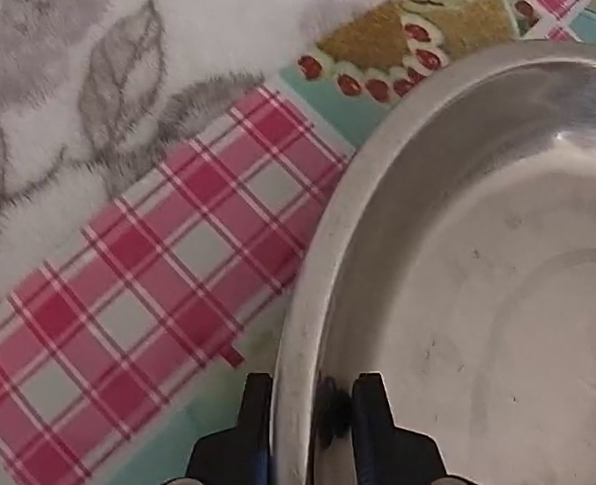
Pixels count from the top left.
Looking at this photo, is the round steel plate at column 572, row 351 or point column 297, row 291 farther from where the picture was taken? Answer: From the camera's viewpoint, the farther of the round steel plate at column 572, row 351 and point column 297, row 291 is the round steel plate at column 572, row 351.
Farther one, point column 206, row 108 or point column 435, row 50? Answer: Of point column 206, row 108 and point column 435, row 50, the more distant from the viewpoint is point column 435, row 50.
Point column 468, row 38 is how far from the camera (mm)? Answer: The camera is separated from point column 468, row 38 by 180 mm.
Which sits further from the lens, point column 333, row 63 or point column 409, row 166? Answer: Depth comparison of point column 409, row 166 and point column 333, row 63: the farther is point column 333, row 63.
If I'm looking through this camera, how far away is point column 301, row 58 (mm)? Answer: The distance from the camera to point column 301, row 58 is 161 mm.
